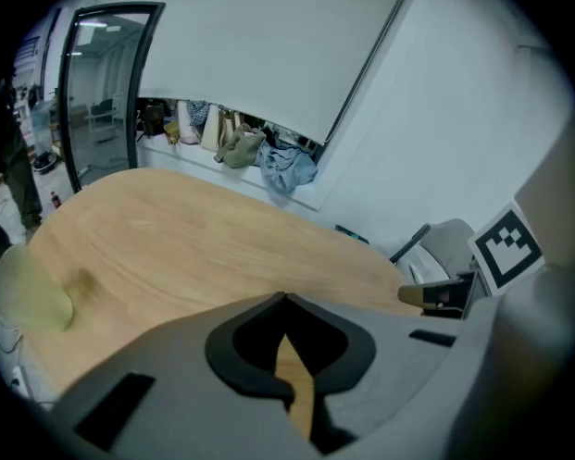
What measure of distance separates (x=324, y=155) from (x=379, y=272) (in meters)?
0.697

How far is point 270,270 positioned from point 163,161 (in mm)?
1050

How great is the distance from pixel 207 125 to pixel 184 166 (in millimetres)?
309

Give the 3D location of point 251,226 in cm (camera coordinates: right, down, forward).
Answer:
(-7.7, -0.8, 29.4)

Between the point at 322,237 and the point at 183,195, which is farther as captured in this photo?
the point at 322,237

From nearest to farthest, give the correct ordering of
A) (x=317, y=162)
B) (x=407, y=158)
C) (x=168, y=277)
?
(x=168, y=277), (x=407, y=158), (x=317, y=162)

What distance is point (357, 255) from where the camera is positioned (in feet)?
1.247

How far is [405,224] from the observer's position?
2.832 feet

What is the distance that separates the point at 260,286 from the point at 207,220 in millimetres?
164

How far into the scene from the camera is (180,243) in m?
0.196

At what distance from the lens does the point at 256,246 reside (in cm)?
26.2

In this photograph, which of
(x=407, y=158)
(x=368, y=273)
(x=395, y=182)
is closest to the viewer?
(x=368, y=273)

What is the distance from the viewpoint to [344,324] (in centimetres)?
6.3

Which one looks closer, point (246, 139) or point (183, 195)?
point (183, 195)

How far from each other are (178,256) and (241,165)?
0.600 m

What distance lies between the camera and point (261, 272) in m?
0.228

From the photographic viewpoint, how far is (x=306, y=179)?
0.783m

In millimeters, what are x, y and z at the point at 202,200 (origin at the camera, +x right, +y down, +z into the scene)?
(-194, -67, 286)

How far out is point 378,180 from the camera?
70.3 cm

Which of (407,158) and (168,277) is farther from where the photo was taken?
(407,158)

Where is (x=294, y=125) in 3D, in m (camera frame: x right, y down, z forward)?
(0.046, -0.623, 0.714)

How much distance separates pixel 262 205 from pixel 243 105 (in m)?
0.758

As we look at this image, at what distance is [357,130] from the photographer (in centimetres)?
55.0
